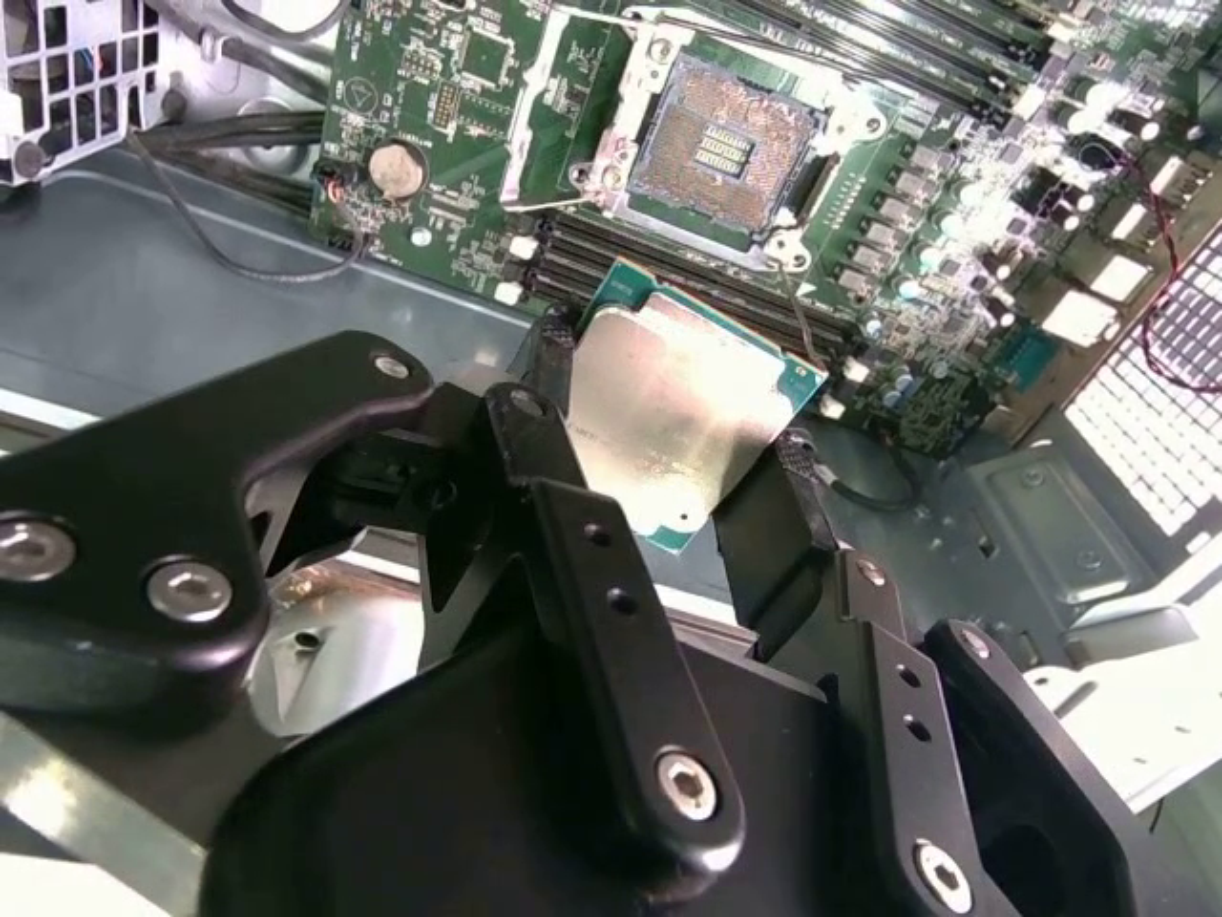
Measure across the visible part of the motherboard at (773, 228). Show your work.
True span: about 32.8 cm
Endpoints: (316, 228), (1173, 228)
Span in the image = 1173 - 316 = 857 px
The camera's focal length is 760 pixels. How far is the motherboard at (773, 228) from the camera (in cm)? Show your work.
Depth = focal length * true span / span in the image = 760 * 32.8 / 857 = 29.1 cm
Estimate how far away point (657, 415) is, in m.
0.15
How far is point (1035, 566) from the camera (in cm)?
25.8
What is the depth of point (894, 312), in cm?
31.8
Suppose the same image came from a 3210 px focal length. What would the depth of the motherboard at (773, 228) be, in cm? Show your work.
Depth = focal length * true span / span in the image = 3210 * 32.8 / 857 = 122.9 cm
